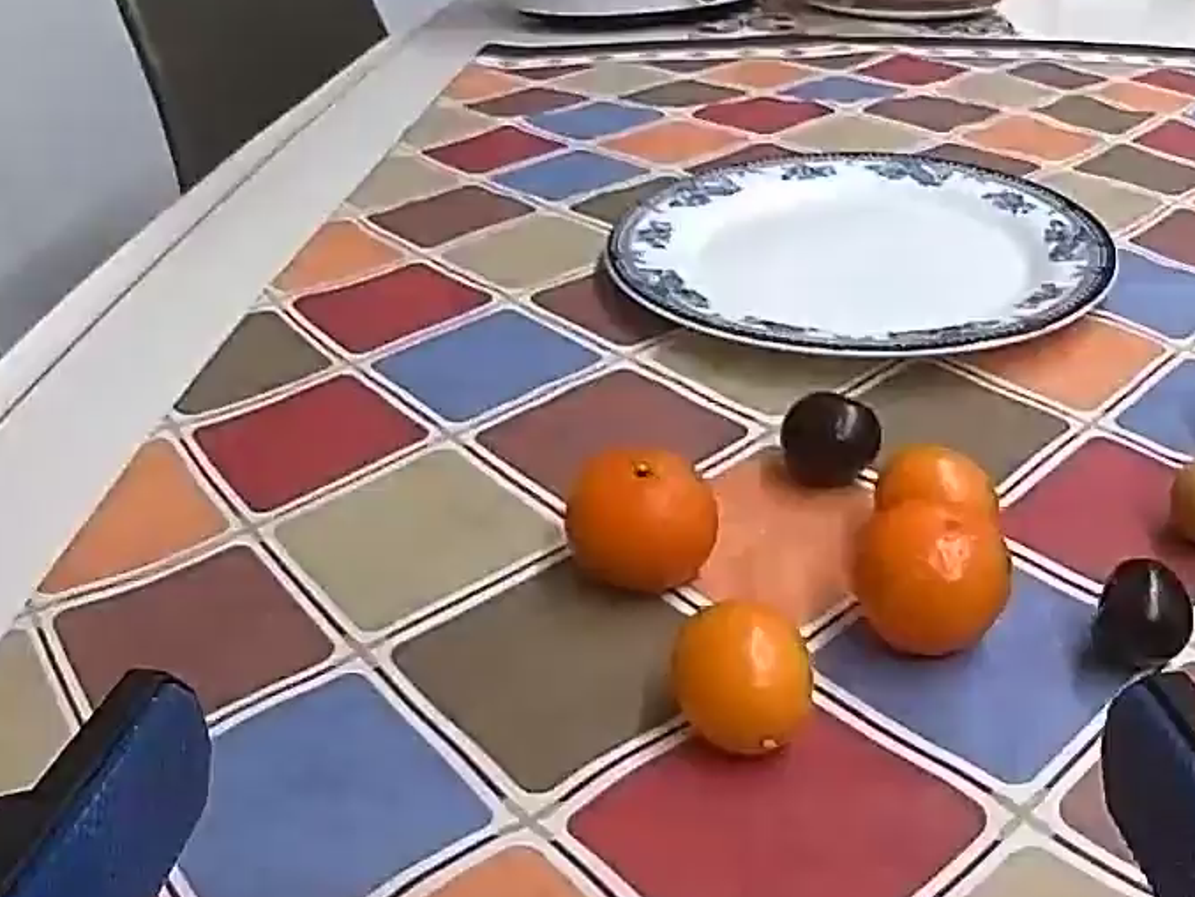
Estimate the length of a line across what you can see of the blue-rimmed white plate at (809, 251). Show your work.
Real size ≈ 21.6 cm
Opposite edges: (608, 246), (1114, 259)
Size in the image = √((1114 − 608)² + (259 − 246)²) = 506 px
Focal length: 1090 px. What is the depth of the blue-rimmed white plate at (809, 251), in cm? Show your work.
Distance from the camera = focal length × real size / size in the image = 1090 × 21.6 / 506 = 46.5 cm
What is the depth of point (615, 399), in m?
0.379
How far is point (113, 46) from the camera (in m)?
1.243
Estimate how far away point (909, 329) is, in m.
0.406
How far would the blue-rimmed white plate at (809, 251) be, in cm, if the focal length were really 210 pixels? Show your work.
Distance from the camera = focal length × real size / size in the image = 210 × 21.6 / 506 = 9.0 cm
